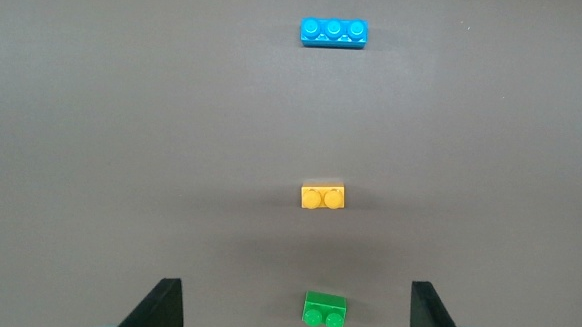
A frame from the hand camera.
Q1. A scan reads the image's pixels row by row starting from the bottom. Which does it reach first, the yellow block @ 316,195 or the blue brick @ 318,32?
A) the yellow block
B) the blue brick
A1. A

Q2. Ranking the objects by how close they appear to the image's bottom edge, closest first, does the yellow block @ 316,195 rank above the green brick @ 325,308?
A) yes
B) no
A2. B

